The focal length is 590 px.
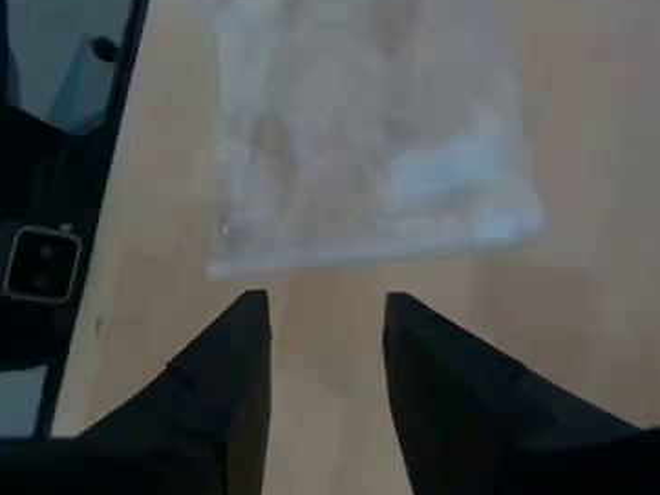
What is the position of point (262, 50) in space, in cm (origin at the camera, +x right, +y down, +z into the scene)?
(-3.7, -10.8, 31.6)

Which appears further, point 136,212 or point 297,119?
point 136,212

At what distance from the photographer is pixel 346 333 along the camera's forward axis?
0.26 meters

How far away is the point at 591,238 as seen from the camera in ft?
0.72

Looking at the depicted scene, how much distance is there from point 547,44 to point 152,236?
22.8 centimetres

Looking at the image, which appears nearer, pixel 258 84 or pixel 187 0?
pixel 258 84

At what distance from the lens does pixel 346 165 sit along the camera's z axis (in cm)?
27.6

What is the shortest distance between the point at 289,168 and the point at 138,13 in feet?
0.61

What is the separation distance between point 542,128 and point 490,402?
0.612 feet

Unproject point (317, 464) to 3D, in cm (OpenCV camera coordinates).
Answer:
(-0.6, 9.4, 26.2)

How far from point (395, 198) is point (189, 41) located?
7.00 inches

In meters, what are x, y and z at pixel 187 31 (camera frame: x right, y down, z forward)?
(-0.088, -0.133, 0.352)

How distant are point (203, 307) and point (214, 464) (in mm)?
258

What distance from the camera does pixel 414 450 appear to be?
0.09 m

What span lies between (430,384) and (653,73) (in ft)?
0.60

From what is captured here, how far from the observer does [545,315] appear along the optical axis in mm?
223

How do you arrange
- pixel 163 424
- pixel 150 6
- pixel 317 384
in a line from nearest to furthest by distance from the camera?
pixel 163 424, pixel 317 384, pixel 150 6

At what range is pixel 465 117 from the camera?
0.25 meters

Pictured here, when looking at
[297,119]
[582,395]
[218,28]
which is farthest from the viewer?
[218,28]

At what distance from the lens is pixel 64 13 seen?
178.1 centimetres

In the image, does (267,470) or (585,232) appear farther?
(267,470)

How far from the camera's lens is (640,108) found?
216mm

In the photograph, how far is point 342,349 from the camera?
26.4 centimetres
